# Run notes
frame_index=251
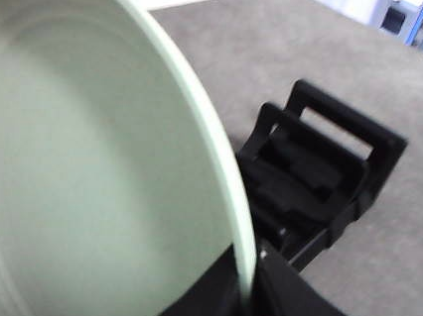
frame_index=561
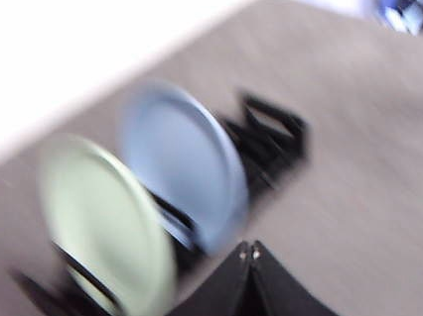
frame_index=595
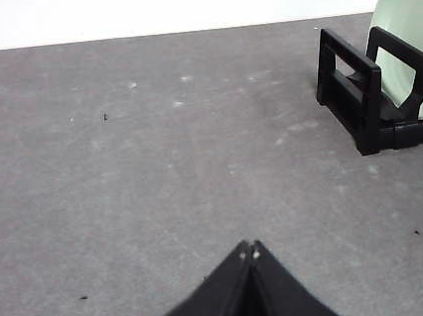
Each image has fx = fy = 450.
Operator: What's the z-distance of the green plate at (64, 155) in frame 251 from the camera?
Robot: About 18.2 centimetres from the camera.
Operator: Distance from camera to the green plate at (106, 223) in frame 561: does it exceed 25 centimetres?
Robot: Yes.
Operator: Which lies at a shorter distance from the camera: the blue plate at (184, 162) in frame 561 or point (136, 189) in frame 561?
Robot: Should be point (136, 189) in frame 561.
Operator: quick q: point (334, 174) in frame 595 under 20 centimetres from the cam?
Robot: No.
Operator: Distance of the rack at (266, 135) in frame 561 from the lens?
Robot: It's 63.0 centimetres away.
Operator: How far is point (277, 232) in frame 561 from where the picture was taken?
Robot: It's 58.7 centimetres away.
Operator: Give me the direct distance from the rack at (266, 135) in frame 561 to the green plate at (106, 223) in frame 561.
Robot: Best guess: 24.7 centimetres.
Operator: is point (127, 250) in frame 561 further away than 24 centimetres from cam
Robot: Yes.
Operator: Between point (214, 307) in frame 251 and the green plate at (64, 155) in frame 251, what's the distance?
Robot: ~11.2 centimetres
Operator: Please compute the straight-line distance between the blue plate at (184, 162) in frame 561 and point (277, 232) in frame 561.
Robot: They're about 15.2 centimetres apart.
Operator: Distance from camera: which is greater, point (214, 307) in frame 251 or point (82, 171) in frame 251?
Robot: Point (82, 171) in frame 251, I'd say.
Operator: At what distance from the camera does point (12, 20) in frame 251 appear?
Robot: Point (12, 20) in frame 251 sits about 17.3 centimetres away.
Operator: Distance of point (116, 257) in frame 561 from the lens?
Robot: It's 52.4 centimetres away.
